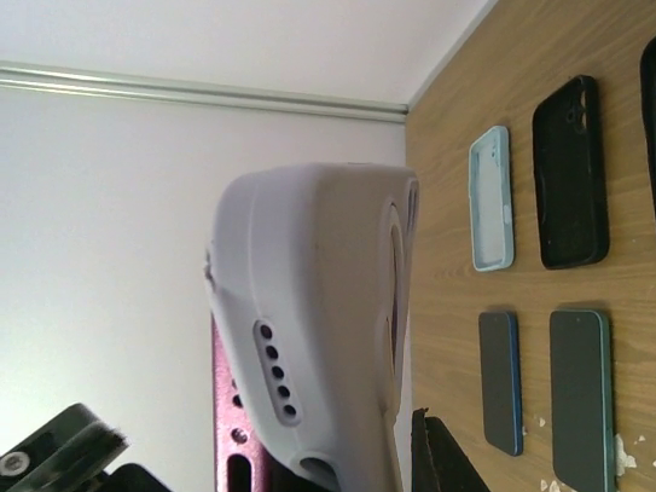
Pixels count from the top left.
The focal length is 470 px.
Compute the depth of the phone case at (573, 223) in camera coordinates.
Around 39 centimetres.
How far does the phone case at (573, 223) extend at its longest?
15 centimetres end to end.
